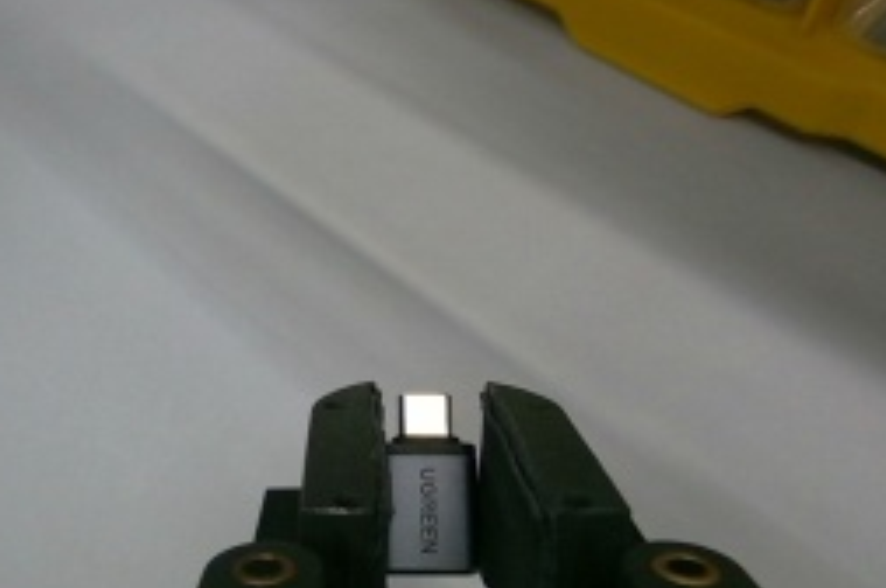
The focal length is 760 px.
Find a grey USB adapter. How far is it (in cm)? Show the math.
Location: (432, 463)
Edges: (432, 397), (432, 572)
Size in pixels = 572 − 397 = 175 px
Physical size ≈ 2.1 cm
Depth = focal length × physical size / size in pixels = 760 × 2.1 / 175 = 9.1 cm
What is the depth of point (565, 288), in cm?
18.1
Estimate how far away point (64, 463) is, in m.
0.168
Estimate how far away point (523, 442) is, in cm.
8.7
